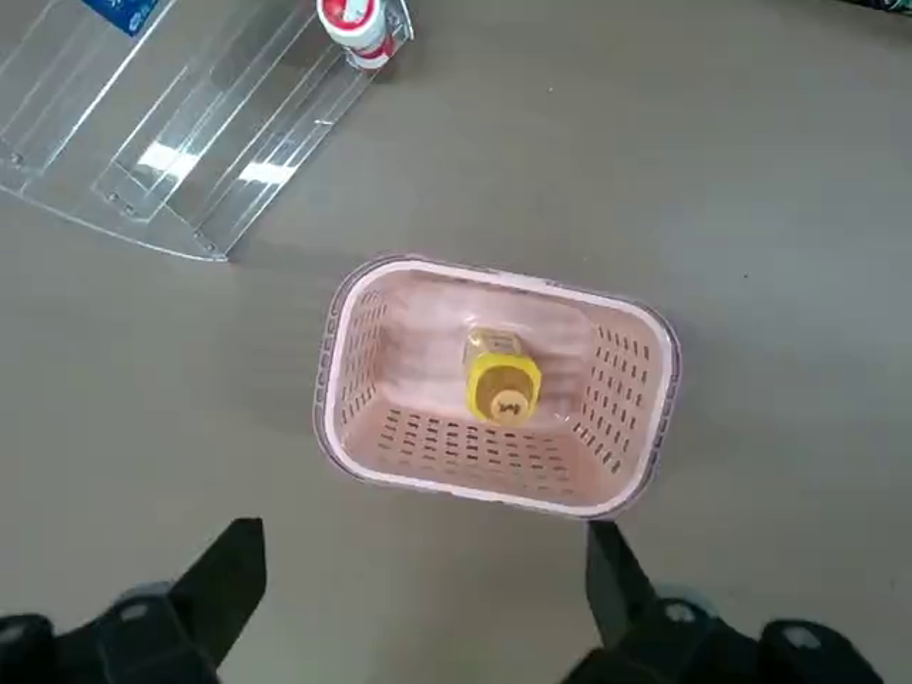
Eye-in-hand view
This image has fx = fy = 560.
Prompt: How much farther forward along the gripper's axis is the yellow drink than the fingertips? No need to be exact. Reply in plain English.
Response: In the pointing direction, the distance still to close between the jaws and the yellow drink is 29 centimeters.

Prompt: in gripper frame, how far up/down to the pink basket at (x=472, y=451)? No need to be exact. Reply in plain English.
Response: The gripper's vertical error to the pink basket at (x=472, y=451), expressed in its own frame, is 9 centimeters down.

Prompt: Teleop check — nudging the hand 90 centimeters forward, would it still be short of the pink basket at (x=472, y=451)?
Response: no

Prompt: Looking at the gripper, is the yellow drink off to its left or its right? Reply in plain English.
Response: To reach the yellow drink, the hand has to go right.

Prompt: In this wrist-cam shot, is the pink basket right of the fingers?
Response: yes

